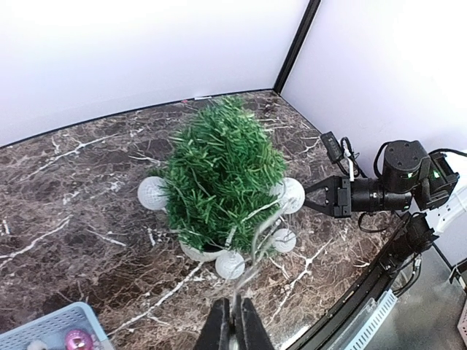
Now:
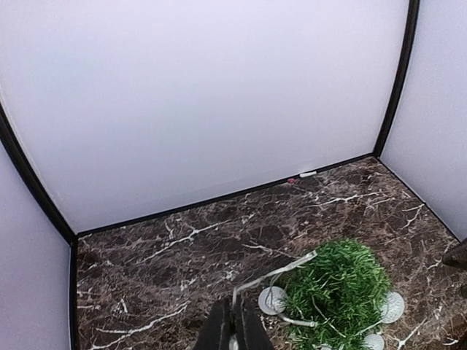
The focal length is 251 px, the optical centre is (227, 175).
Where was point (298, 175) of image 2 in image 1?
[193, 98]
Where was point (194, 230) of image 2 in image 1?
[80, 143]
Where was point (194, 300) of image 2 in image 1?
[77, 214]
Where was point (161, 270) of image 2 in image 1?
[44, 185]
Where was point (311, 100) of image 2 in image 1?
[212, 21]
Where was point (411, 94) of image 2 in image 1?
[317, 34]
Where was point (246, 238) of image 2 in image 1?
[134, 150]
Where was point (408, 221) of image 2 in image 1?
[307, 147]
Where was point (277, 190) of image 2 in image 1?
[169, 109]
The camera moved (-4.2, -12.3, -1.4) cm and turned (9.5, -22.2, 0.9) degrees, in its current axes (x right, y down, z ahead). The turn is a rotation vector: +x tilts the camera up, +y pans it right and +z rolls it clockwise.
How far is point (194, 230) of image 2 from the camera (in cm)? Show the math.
Match in image 1: (80, 143)
Lens distortion: too large to triangulate
Depth: about 67.2 cm
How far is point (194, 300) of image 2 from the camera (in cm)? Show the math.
Match in image 1: (77, 214)
Lens distortion: too large to triangulate
Depth: about 51.6 cm
